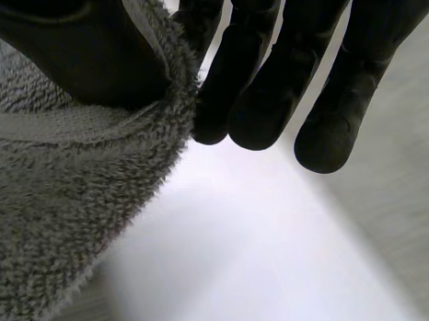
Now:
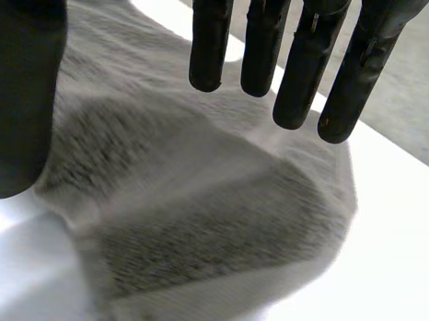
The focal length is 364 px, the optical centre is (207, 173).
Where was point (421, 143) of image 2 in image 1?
[355, 230]
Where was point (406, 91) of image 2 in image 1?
[356, 180]
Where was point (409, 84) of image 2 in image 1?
[360, 174]
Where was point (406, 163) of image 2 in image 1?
[332, 246]
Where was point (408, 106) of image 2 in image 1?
[353, 193]
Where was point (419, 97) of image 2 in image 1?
[365, 189]
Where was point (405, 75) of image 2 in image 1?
[359, 166]
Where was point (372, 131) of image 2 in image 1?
[315, 206]
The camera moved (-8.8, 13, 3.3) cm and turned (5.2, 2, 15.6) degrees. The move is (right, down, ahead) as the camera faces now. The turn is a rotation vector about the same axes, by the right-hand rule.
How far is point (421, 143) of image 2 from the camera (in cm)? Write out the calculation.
Match in image 1: (355, 230)
Lens distortion: small
With the camera's turn undone = (355, 230) rotated by (-5.2, -2, -15.6) degrees = (357, 222)
Disparity in y = 222 - 143 = 79 px
Pixels from centre = 222 - 173 = 49 px
Depth = (focal length × move down - pixels from centre × move ahead) / disparity = (364 × 13 - 49 × 3.3) / 79 = (4732 - 161.7) / 79 = 4570.3 / 79 = 57.9 cm
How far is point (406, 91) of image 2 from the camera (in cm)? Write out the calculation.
Match in image 1: (356, 180)
Lens distortion: small
With the camera's turn undone = (356, 180) rotated by (-5.2, -2, -15.6) degrees = (343, 174)
Disparity in y = 174 - 91 = 83 px
Pixels from centre = 174 - 173 = 1 px
Depth = (focal length × move down - pixels from centre × move ahead) / disparity = (364 × 13 - 1 × 3.3) / 83 = (4732 - 3.3) / 83 = 4728.7 / 83 = 57.0 cm
